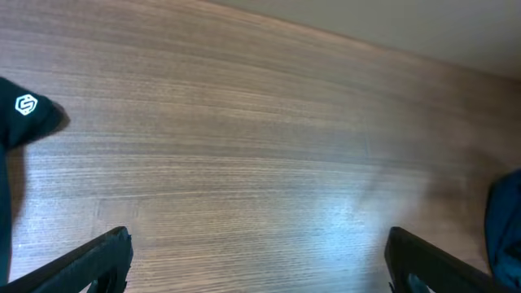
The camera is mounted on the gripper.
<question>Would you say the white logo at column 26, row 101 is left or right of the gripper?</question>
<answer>Left.</answer>
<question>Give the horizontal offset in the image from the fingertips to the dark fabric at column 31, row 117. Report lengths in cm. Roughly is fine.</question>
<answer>22 cm left.</answer>
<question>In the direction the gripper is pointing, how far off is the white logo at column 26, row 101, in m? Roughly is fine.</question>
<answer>0.17 m.</answer>
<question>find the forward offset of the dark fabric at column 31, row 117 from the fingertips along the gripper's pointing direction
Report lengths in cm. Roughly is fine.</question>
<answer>17 cm.</answer>
